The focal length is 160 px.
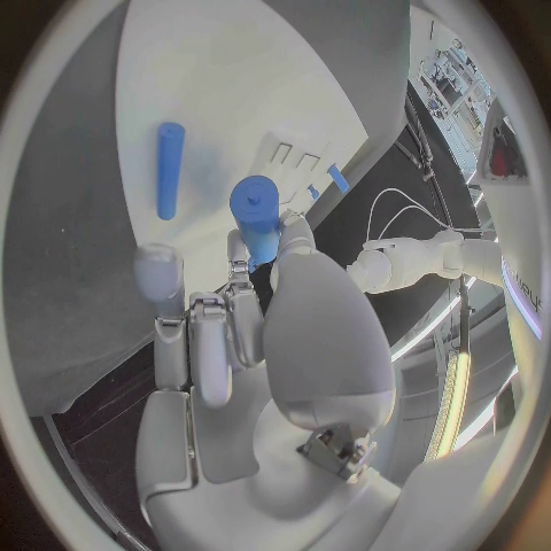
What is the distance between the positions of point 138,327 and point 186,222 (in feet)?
0.72

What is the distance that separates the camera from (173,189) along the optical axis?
0.249ft

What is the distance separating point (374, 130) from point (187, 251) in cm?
40.5

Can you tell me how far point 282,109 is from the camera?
0.308ft

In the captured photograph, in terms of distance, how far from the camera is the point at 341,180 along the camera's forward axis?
228mm

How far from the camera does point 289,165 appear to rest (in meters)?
0.14

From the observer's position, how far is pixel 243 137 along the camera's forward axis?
96mm

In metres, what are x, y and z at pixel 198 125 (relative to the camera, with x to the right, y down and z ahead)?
(-0.041, -0.068, 0.067)

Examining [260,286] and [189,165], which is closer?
[189,165]

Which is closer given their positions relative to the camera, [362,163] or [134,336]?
[134,336]

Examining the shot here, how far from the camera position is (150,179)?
0.233 ft

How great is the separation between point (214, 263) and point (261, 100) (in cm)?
19.5

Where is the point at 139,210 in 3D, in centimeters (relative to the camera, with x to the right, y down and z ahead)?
(-8.7, -3.5, 7.9)

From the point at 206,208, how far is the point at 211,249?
0.07 meters

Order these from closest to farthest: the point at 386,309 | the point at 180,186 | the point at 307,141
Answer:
the point at 180,186 < the point at 307,141 < the point at 386,309

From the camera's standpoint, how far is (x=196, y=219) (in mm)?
133

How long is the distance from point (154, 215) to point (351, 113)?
242 mm

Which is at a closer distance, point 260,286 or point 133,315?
point 133,315

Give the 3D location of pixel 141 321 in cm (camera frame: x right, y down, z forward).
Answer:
(-22.2, 6.5, 21.2)

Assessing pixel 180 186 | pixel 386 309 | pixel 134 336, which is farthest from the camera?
pixel 386 309

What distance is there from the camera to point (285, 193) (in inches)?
7.13

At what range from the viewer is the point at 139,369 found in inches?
24.31

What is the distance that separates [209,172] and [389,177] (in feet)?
2.61
